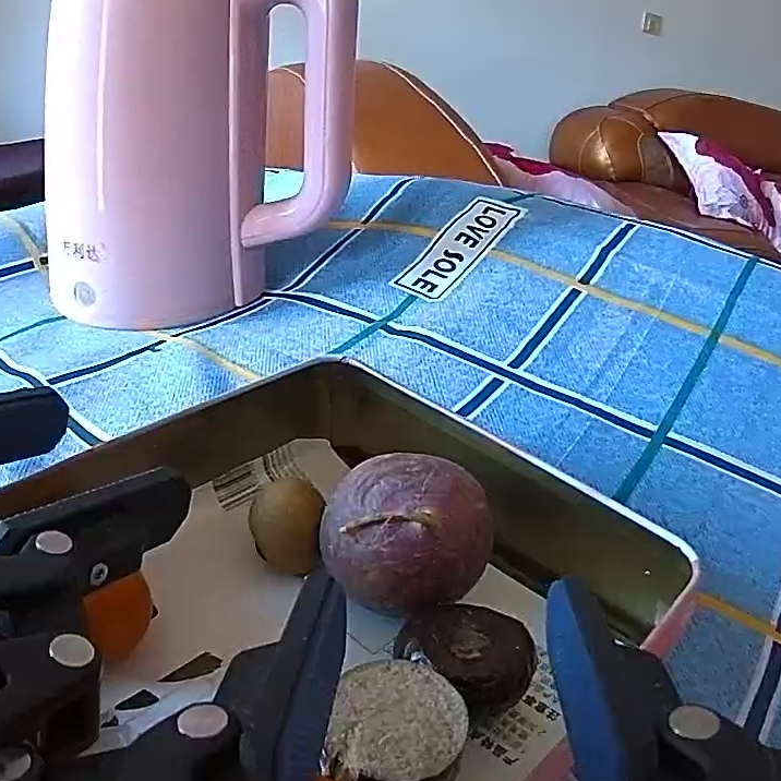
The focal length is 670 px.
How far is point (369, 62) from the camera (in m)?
1.23
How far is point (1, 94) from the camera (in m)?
1.61
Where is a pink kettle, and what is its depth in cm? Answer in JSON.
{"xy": [157, 49], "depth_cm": 27.1}
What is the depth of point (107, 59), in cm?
27.0
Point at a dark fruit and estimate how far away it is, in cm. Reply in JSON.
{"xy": [406, 537], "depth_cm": 16.9}
